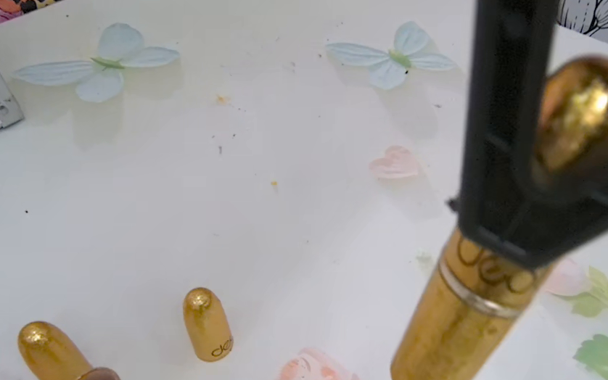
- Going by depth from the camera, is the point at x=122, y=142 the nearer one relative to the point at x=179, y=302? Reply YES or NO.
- NO
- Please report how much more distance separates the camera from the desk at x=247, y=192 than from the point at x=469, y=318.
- about 25.2 cm
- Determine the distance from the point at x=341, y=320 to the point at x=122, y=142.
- about 21.2 cm
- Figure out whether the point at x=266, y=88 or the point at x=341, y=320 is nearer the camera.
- the point at x=341, y=320
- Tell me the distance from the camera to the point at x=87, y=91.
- about 43.7 cm
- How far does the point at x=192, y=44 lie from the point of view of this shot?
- about 48.8 cm
